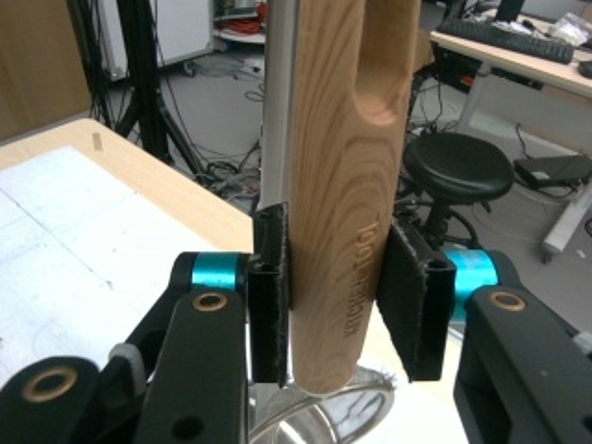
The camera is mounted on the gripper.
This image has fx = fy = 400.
[INFO] the spot at pixel (480, 208) depth (from camera): 178 cm
[INFO] estimated 3D distance, the spot at pixel (202, 98) to the spot at pixel (454, 43): 148 cm
[INFO] the wooden handle at (348, 185) camera depth: 8 cm
[INFO] camera-to-spot at pixel (202, 98) distance: 238 cm
